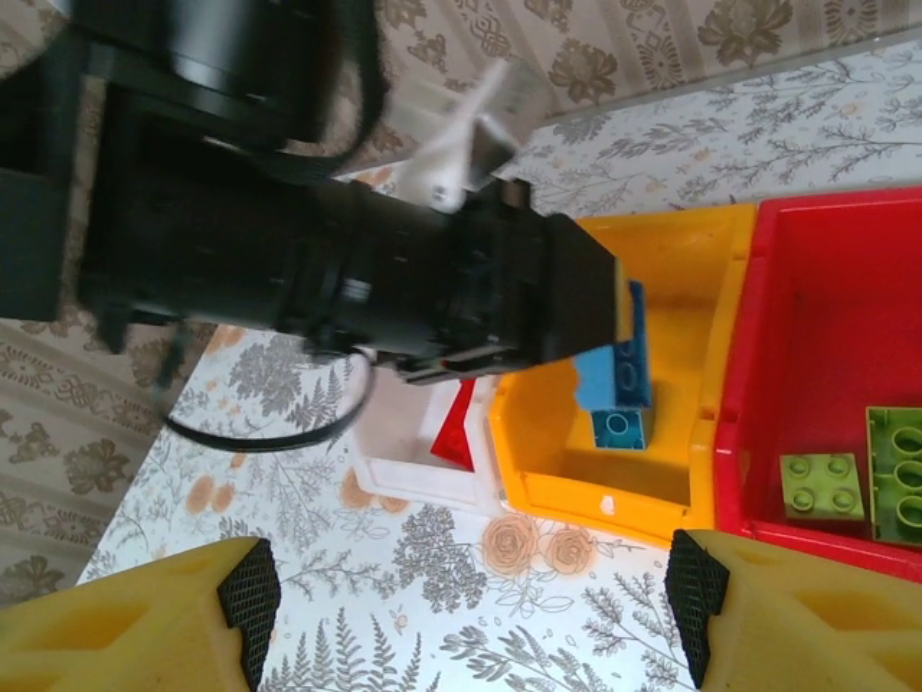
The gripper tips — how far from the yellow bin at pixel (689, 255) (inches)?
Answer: Roughly 11.4 inches.
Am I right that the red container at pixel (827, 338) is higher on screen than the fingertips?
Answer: Yes.
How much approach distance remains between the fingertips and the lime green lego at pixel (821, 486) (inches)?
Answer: Roughly 5.5 inches.
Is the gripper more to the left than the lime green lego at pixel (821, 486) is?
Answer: Yes.
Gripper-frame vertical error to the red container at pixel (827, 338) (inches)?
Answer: Down: 2.2 inches.
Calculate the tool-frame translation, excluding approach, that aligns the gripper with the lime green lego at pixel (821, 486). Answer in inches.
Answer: Right: 6.6 inches, then down: 3.9 inches.
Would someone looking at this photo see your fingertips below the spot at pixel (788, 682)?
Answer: No.
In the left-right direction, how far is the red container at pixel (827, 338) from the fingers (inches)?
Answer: Right: 8.0 inches.
